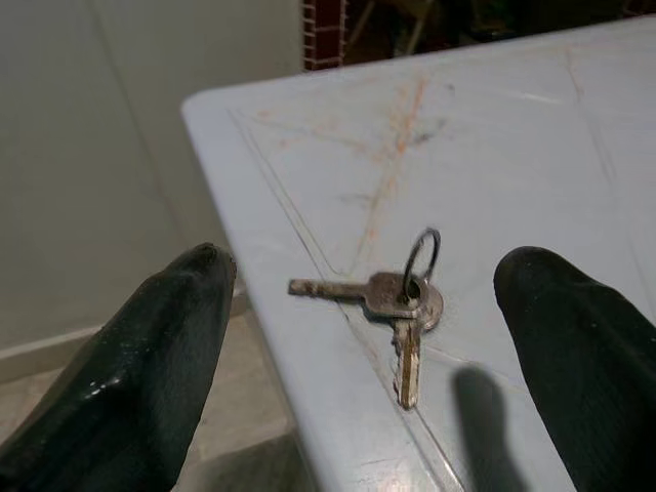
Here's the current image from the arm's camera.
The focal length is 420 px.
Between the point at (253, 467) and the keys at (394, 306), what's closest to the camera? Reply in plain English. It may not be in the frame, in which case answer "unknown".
the keys at (394, 306)

